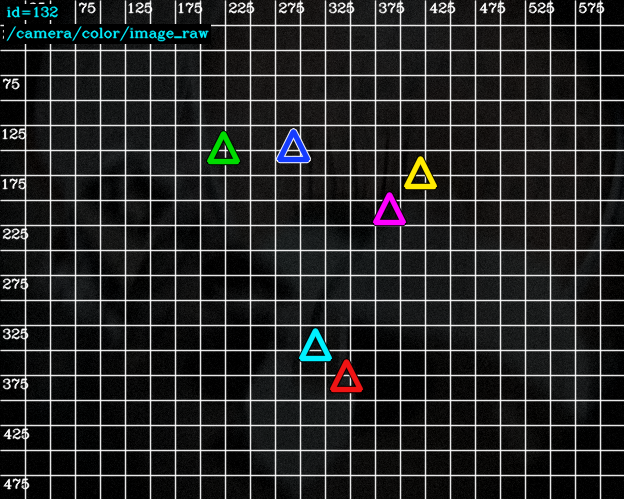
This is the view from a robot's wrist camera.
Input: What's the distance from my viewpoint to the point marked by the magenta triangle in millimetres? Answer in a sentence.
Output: The distance between the camera and the point marked by the magenta triangle comes out to 354 millimeters.
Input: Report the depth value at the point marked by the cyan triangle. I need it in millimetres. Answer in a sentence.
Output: Measured from the camera, the point marked by the cyan triangle is 83 millimeters away.
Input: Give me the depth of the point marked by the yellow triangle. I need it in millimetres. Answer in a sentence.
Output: The depth of the point marked by the yellow triangle is 340 millimeters.
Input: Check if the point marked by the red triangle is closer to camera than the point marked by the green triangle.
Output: yes
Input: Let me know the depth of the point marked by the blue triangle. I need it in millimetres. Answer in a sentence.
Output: By my estimate, the point marked by the blue triangle is 586 millimeters from the camera.
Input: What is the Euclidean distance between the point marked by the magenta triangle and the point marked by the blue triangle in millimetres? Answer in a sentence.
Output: distance from the point marked by the magenta triangle to the point marked by the blue triangle is roughly 506 millimeters
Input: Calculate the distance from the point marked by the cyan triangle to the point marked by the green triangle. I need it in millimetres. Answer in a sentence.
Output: A string stretched from the point marked by the cyan triangle to the point marked by the green triangle would measure 1535 millimeters.
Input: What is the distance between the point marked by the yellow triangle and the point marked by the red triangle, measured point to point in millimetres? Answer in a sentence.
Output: Taking depth into account, the point marked by the yellow triangle and the point marked by the red triangle are 491 millimeters apart.
